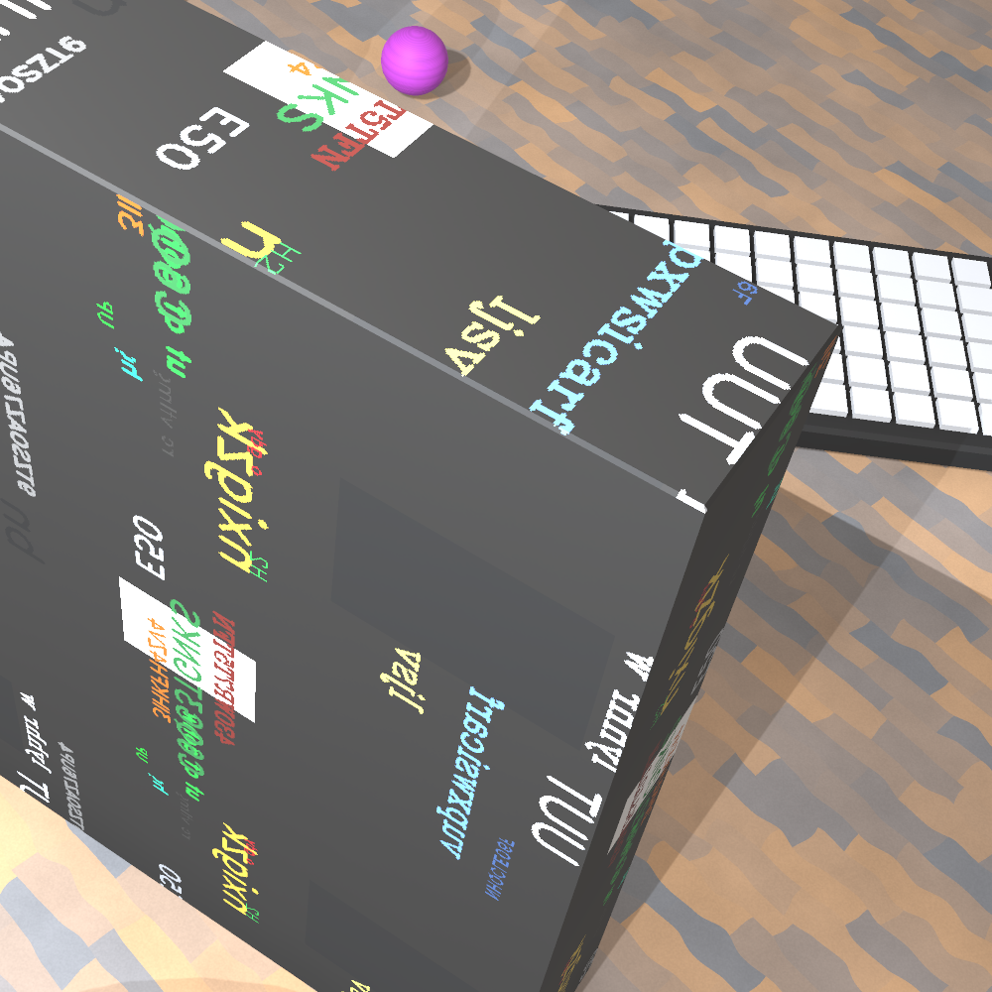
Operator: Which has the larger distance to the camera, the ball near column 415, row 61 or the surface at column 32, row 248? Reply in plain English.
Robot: Ranking the ball near column 415, row 61 and the surface at column 32, row 248 by depth, the farther comes out as the ball near column 415, row 61.
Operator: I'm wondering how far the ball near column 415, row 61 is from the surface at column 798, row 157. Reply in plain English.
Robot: The 3D distance between the surface at column 798, row 157 and the ball near column 415, row 61 comes to 7.9 inches.
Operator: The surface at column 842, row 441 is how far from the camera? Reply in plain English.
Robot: The z-distance from the camera to the surface at column 842, row 441 is 27.2 inches.
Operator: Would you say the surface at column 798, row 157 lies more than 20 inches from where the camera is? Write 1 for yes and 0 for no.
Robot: 1
